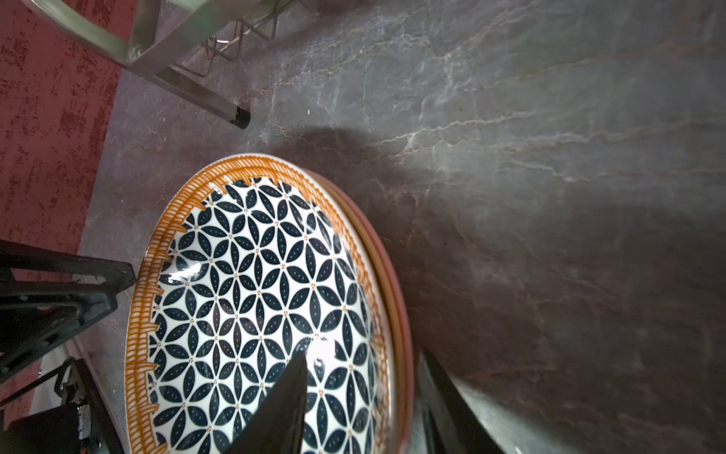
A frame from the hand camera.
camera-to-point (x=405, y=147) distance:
15.0 cm
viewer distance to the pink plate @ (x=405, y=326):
10.5 cm
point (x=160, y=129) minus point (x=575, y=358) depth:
23.9 cm
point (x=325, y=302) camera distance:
14.5 cm
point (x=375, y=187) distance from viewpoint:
15.8 cm
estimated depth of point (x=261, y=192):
15.9 cm
